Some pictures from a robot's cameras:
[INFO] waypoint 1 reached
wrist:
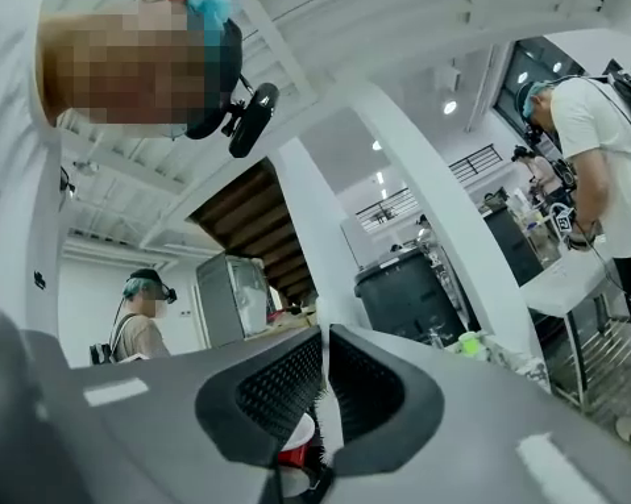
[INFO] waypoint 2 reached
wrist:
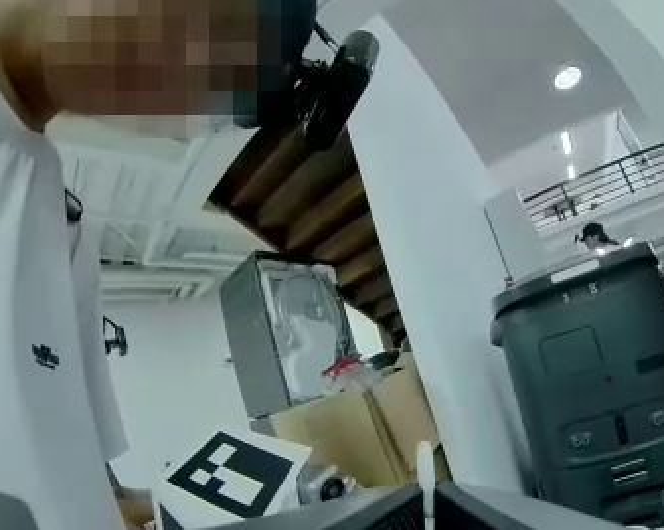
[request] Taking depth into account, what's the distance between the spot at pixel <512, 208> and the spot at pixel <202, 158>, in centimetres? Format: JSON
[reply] {"result_cm": 209}
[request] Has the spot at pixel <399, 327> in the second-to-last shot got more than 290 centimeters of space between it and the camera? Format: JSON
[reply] {"result": false}
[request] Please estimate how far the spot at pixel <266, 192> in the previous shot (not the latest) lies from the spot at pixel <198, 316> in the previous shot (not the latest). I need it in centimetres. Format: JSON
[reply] {"result_cm": 241}
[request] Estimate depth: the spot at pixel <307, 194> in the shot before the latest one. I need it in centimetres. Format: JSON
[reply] {"result_cm": 190}
